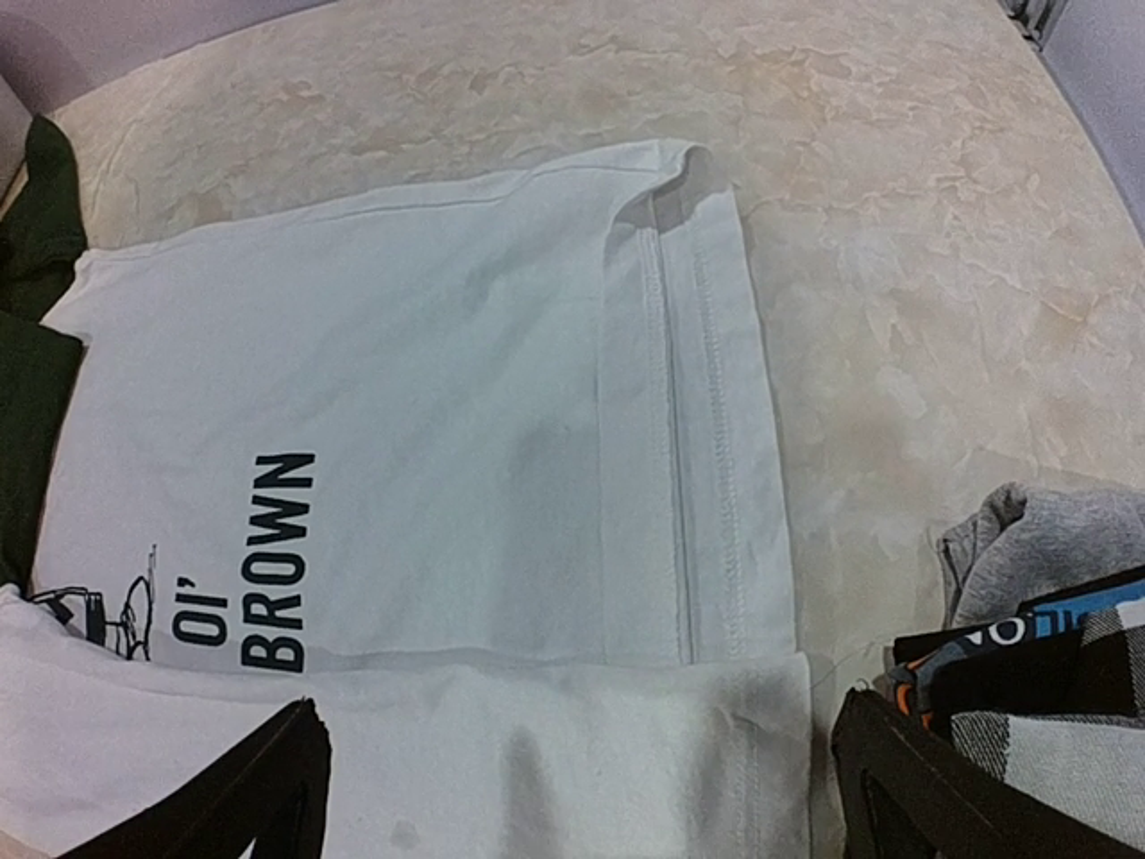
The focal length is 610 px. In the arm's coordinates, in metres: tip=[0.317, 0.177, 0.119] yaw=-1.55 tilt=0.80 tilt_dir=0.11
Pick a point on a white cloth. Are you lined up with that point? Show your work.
White cloth: at (494, 380)
Going straight down, the gripper lands at: (612, 694)
Gap right in the picture: about -0.043 m
Gap up in the picture: about 0.119 m
Picture right, in the arm's axes = (cos(yaw), sin(yaw)) = (cos(-1.55), sin(-1.55)) = (0.021, -1.000)
Picture up, in the arm's axes = (-sin(yaw), cos(yaw)) = (1.000, 0.021)
Move = gap right * picture right + gap up * picture up = -0.043 * (0.021, -1.000) + 0.119 * (1.000, 0.021) = (0.118, 0.045) m
Target = tip + move = (0.317, 0.177) + (0.118, 0.045) = (0.435, 0.222) m
Distance to move = sqrt(0.118^2 + 0.045^2) = 0.126 m
Lined up (within 0.02 m)? 0.126 >= 0.02, so no
